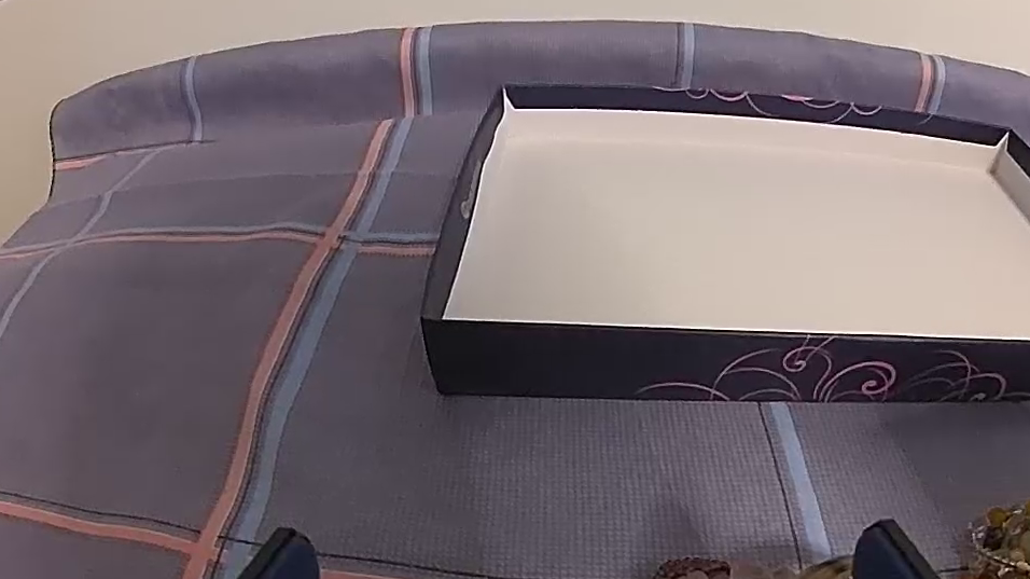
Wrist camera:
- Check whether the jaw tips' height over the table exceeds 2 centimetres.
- yes
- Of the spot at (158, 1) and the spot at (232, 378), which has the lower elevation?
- It's the spot at (232, 378).
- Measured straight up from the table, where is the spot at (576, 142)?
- Its height is 0.0 centimetres.
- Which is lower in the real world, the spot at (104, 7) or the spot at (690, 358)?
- The spot at (690, 358) is lower.
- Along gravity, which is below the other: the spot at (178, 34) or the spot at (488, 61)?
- The spot at (488, 61) is lower.
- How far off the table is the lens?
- The camera is at 15.7 centimetres.
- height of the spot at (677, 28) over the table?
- It's 3.9 centimetres up.
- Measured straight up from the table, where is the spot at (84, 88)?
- Its height is 3.0 centimetres.
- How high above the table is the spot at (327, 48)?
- It's 3.1 centimetres up.
